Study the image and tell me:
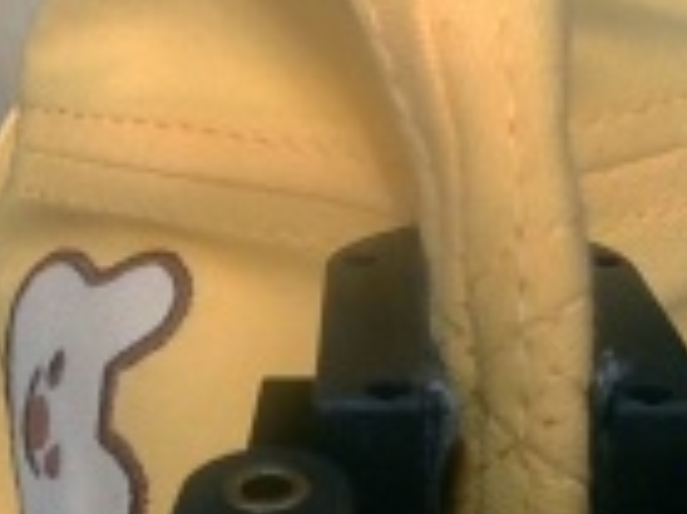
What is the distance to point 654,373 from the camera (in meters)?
0.082

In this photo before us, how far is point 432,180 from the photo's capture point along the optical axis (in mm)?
87

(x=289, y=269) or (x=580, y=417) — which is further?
(x=289, y=269)

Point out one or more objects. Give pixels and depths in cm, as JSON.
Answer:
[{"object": "yellow hat", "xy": [506, 180], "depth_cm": 8.3}]

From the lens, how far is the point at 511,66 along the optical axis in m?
0.084

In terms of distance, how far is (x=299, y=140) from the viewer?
126 mm

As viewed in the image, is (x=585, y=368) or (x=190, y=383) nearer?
(x=585, y=368)

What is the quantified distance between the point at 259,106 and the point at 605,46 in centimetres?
4.3

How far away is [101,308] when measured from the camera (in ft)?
0.472

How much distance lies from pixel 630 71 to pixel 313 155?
4.1cm

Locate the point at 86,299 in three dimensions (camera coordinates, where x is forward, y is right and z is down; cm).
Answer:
(14.7, -3.5, 0.6)

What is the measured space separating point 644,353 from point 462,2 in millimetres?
31

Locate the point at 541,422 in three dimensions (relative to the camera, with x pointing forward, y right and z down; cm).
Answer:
(8.1, 1.5, 1.2)

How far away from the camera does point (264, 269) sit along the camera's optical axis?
134 millimetres

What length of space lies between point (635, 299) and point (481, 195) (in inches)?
0.77

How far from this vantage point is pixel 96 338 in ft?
0.471

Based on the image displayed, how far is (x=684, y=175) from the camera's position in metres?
0.138
